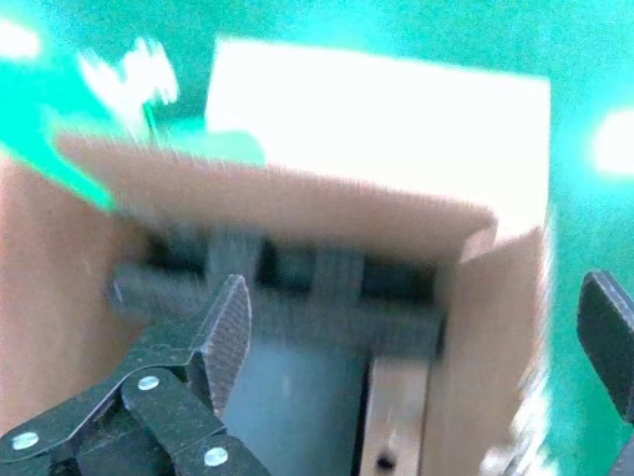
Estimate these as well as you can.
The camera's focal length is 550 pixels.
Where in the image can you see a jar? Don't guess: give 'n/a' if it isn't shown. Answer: n/a
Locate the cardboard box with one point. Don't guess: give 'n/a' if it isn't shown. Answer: 395,435
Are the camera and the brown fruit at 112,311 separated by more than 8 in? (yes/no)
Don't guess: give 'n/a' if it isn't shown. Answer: n/a
